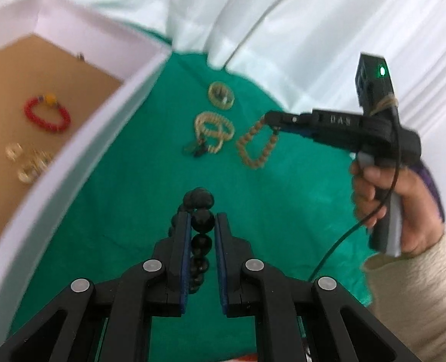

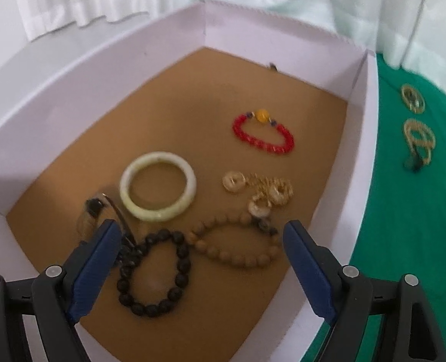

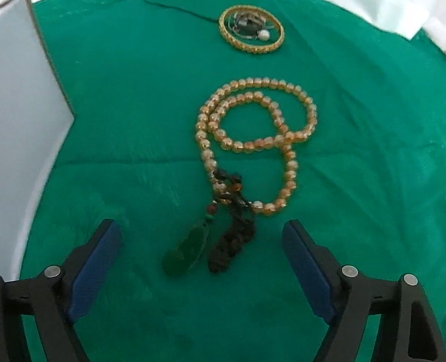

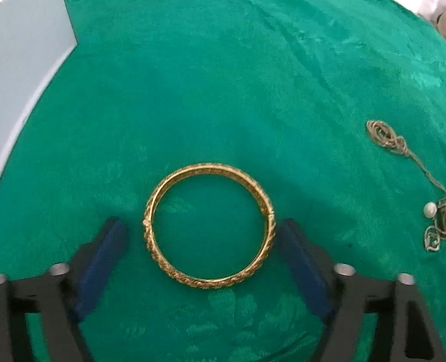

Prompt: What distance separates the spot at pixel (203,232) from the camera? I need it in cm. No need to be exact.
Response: 12 centimeters

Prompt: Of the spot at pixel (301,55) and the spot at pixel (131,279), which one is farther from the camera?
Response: The spot at pixel (301,55)

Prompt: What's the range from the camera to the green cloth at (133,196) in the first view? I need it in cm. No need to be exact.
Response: 29 centimeters

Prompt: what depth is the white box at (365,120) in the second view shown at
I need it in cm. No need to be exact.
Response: 18 centimeters

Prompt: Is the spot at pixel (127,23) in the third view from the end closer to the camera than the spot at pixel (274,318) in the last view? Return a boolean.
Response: False

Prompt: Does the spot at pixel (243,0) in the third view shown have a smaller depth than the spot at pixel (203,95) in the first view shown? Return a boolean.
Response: True

